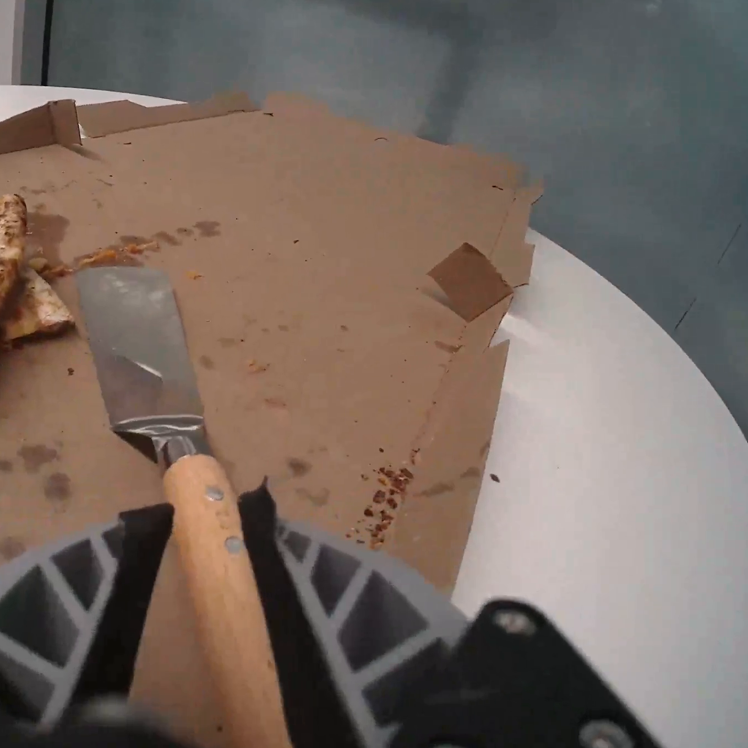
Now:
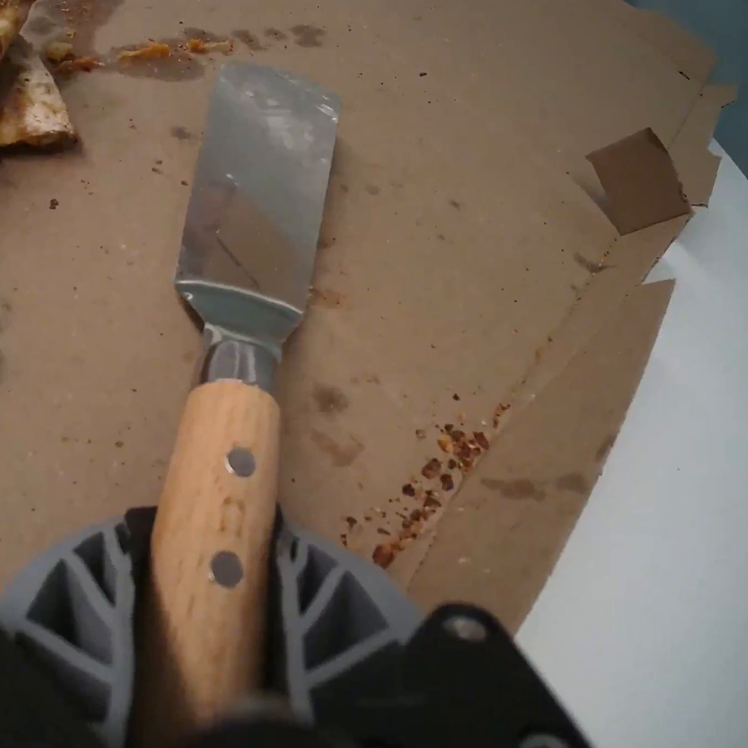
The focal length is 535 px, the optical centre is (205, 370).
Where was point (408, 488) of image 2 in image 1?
[367, 511]
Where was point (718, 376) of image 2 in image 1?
[572, 400]
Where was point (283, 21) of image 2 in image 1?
[187, 221]
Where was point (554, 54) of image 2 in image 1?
[388, 202]
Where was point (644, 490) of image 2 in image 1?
[535, 486]
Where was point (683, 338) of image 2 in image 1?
[536, 381]
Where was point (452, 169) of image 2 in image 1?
[333, 304]
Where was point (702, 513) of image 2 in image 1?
[588, 493]
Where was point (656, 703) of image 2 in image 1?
[600, 623]
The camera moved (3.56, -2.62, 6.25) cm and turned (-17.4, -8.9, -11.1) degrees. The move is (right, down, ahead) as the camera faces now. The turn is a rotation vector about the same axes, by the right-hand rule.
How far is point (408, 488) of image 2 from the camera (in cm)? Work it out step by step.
Match in image 1: (367, 511)
Lens distortion: small
Corrected for the turn = (367, 511) rotated by (17.4, 8.9, 11.1) degrees = (438, 386)
Shift in y = 386 - 488 = -102 px
Pixels from centre = 386 - 370 = 16 px
Depth = (focal length * move down - pixels from centre * move ahead) / shift = (535 * (-2.62) - 16 * 6.25) / (-102) = (-1401.7 - 100) / (-102) = -1501.7 / (-102) = 14.7 cm
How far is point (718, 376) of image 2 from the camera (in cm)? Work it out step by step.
Match in image 1: (572, 400)
Lens distortion: too large to triangulate
Depth ~ 22.4 cm
